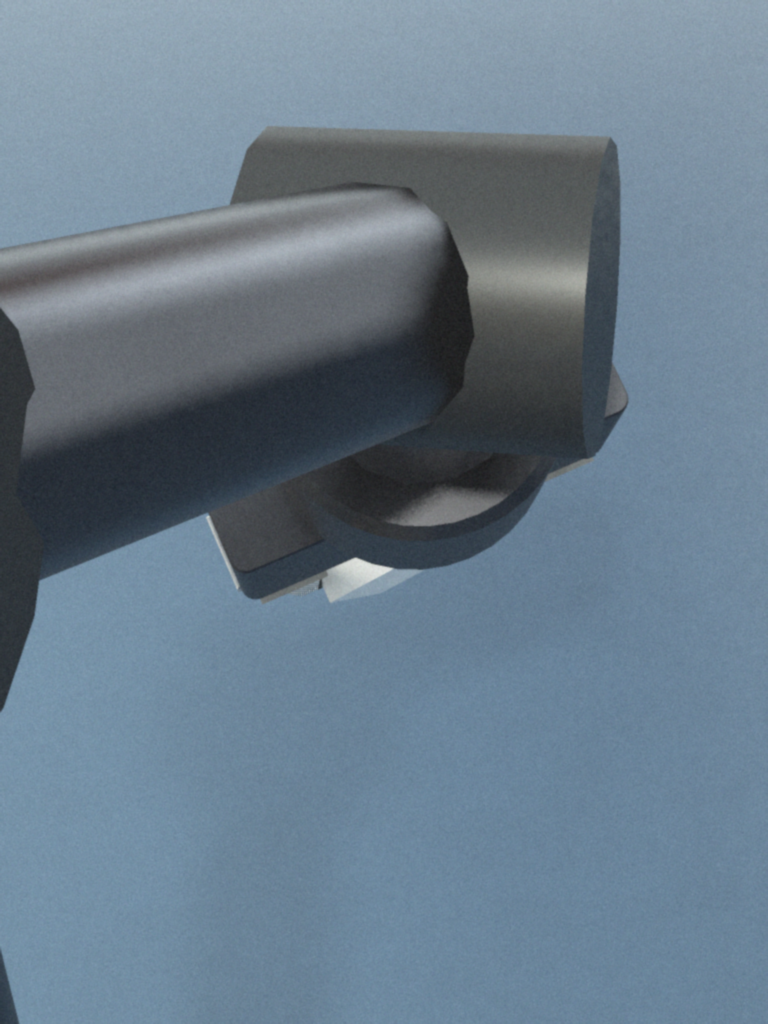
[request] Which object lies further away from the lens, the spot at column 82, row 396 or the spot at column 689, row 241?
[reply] The spot at column 689, row 241.
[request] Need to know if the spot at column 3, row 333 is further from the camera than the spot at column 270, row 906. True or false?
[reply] False.
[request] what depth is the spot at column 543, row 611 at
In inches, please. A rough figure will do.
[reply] Roughly 43 inches.
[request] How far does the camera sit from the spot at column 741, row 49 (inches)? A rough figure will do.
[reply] Roughly 85 inches.
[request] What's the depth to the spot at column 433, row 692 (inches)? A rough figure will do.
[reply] Roughly 40 inches.
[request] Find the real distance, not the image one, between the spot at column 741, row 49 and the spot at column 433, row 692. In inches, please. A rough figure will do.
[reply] Roughly 55 inches.
